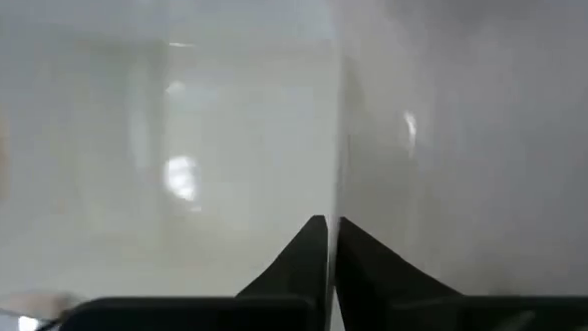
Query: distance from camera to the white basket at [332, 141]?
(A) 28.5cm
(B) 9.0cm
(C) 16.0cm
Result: A
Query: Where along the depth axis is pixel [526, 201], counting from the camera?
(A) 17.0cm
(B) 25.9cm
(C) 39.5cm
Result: B
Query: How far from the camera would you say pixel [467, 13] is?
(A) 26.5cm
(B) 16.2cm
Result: A
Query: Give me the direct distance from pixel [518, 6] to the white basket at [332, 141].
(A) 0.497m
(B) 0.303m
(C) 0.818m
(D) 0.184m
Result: D
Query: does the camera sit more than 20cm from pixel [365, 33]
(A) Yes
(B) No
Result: A
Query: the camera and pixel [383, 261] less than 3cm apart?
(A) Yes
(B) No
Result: B
